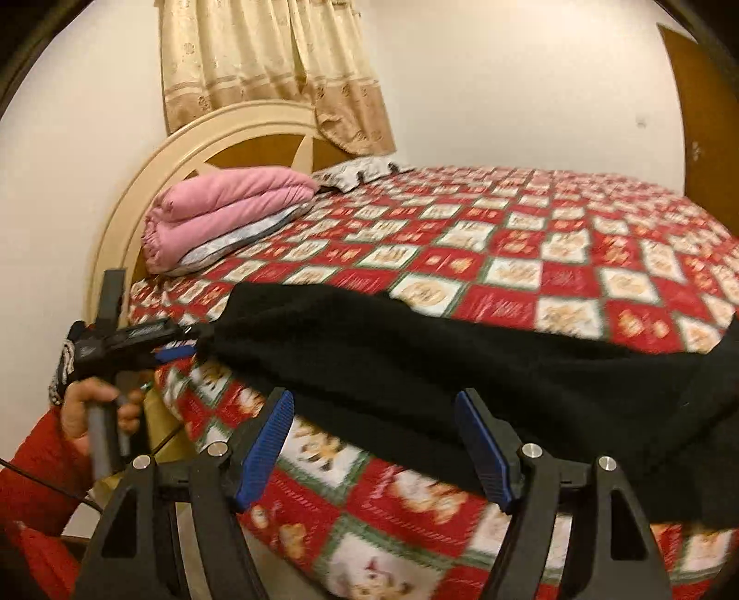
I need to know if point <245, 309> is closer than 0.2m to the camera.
no

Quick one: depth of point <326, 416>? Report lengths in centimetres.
Point <326, 416> sits about 22.1cm away.

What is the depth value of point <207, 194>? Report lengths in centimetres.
60.5cm or so.

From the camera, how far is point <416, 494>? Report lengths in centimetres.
Roughly 15.8cm.

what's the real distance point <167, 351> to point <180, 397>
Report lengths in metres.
approx 0.064m

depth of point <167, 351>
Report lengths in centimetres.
29.5cm.

